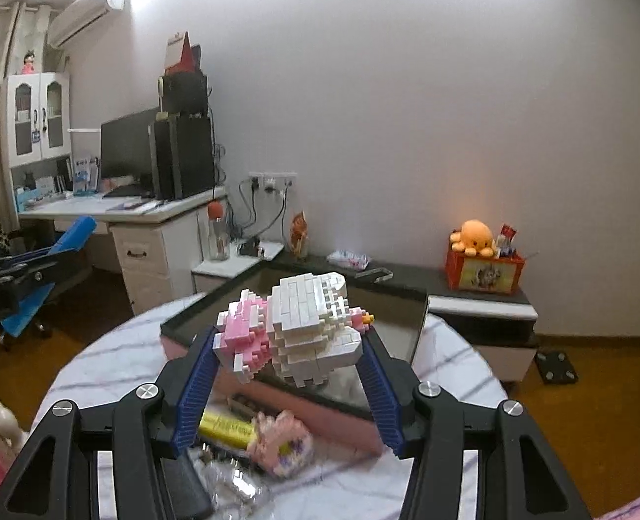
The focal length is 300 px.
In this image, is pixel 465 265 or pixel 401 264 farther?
pixel 401 264

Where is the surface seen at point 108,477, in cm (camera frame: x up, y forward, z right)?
(-20.0, 16.9, -18.2)

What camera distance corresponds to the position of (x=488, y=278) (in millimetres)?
1121

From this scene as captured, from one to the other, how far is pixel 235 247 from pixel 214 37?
1.116 m

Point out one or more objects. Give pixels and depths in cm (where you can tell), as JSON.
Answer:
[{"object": "striped bedspread", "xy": [104, 371], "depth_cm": 29.6}, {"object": "air conditioner", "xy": [87, 13]}]

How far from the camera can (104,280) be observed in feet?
6.618

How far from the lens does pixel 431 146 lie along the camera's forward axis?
1191 millimetres

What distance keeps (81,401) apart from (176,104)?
1.236m

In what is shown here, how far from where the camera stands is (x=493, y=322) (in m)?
1.046

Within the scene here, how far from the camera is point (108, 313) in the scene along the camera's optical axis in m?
1.602

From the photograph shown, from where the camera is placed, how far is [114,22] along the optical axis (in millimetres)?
1200

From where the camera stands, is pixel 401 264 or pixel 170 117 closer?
pixel 170 117

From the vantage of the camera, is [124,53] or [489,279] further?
[124,53]

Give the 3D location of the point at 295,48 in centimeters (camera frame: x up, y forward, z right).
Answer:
(96.1, 114.0, -8.6)

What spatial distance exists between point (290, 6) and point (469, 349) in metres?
1.508

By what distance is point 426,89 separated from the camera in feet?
3.603

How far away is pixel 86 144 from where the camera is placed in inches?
63.34

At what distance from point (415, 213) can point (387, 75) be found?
63.0 cm
